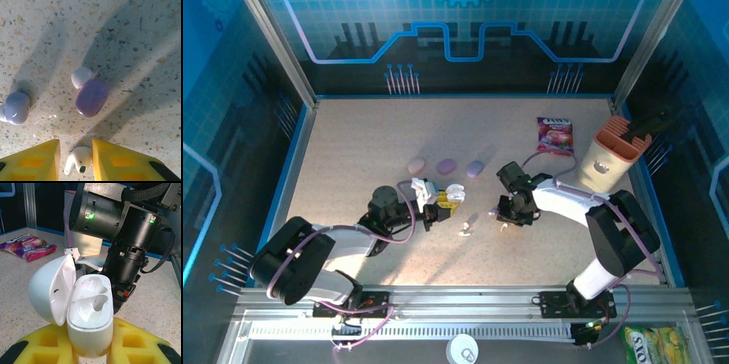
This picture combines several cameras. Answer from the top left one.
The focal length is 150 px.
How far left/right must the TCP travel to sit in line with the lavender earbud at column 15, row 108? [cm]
Left: 3.6 cm.
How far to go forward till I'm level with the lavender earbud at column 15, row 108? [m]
Approx. 0.007 m.
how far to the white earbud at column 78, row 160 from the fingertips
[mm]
Approx. 10 mm.
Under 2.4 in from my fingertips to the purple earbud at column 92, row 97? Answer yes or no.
Yes.
